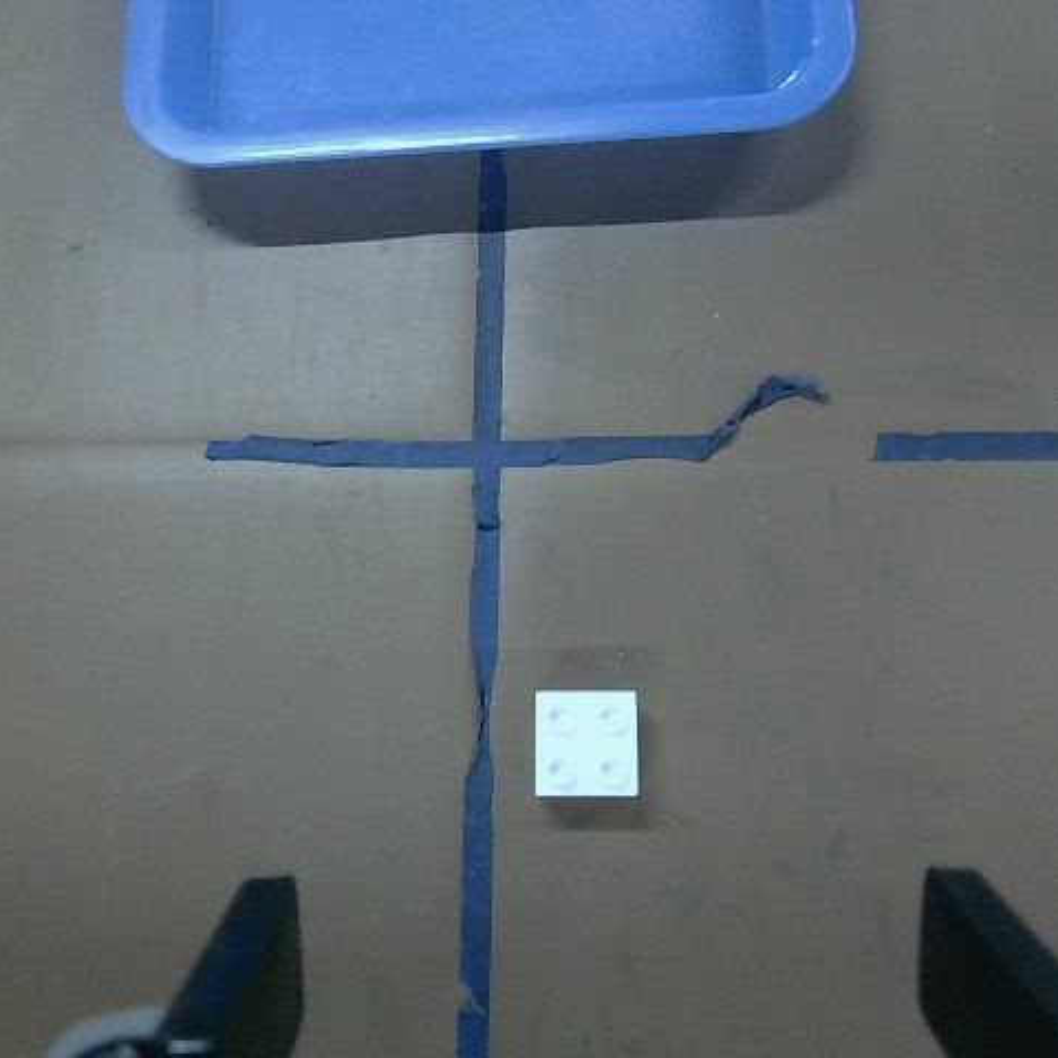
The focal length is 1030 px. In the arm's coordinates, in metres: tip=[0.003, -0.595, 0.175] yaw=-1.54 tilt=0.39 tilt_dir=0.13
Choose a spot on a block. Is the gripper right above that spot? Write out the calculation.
Block: pixel (585, 728)
Where the gripper would land: (594, 859)
Error right in the image: about -0.002 m
Error up in the image: about 0.039 m
Image right, in the arm's axes = (cos(yaw), sin(yaw)) = (cos(-1.54), sin(-1.54)) = (0.031, -1.000)
Image up, in the arm's axes = (-sin(yaw), cos(yaw)) = (1.000, 0.031)
Move = error right * image right + error up * image up = -0.002 * (0.031, -1.000) + 0.039 * (1.000, 0.031) = (0.039, 0.003) m
Goal = tip + move = (0.003, -0.595) + (0.039, 0.003) = (0.042, -0.592) m
Distance to move = sqrt(0.039^2 + 0.003^2) = 0.039 m
Lined up (within 0.02 m)? 0.039 >= 0.02, so no
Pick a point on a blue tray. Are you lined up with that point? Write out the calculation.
Blue tray: pixel (232, 82)
Where the gripper would land: (594, 859)
Error right in the image: about -0.132 m
Error up in the image: about 0.294 m
Image right, in the arm's axes = (cos(yaw), sin(yaw)) = (cos(-1.54), sin(-1.54)) = (0.031, -1.000)
Image up, in the arm's axes = (-sin(yaw), cos(yaw)) = (1.000, 0.031)
Move = error right * image right + error up * image up = -0.132 * (0.031, -1.000) + 0.294 * (1.000, 0.031) = (0.290, 0.141) m
Goal = tip + move = (0.003, -0.595) + (0.290, 0.141) = (0.293, -0.454) m
Distance to move = sqrt(0.290^2 + 0.141^2) = 0.322 m
Lined up (within 0.02 m)? 0.322 >= 0.02, so no
